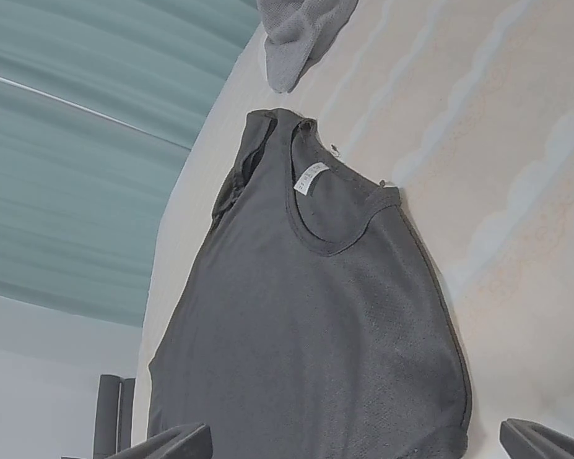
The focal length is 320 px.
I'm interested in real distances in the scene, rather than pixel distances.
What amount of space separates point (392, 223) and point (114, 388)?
8.509 ft

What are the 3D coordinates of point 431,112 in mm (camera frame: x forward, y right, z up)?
(182, 87, 75)

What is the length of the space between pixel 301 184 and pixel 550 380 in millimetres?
220

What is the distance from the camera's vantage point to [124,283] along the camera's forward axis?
226.7cm

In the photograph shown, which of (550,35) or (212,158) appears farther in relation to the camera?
(212,158)

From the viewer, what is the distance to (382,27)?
0.893 ft

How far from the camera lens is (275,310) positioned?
0.263 m

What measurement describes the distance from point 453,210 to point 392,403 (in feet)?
0.328

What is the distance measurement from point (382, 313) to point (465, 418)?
6.8cm

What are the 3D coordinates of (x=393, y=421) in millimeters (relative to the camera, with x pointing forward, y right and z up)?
(126, 47, -89)

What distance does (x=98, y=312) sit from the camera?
237.4 cm

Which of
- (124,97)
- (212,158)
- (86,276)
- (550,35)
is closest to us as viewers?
(550,35)

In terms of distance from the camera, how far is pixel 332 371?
0.178 meters

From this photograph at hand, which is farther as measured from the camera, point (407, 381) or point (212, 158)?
point (212, 158)

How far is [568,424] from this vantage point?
69mm

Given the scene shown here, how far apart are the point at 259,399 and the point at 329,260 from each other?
13.2 centimetres

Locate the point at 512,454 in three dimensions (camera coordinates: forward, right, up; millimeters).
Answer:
(64, 64, -65)

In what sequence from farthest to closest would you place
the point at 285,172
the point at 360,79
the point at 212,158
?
the point at 212,158 > the point at 285,172 > the point at 360,79

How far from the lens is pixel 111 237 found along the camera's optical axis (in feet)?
6.594

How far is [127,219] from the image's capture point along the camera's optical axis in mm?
1957

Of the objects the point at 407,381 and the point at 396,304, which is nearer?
the point at 407,381

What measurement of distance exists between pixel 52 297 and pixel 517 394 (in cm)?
285.2

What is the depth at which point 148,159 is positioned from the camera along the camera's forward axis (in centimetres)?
174.3
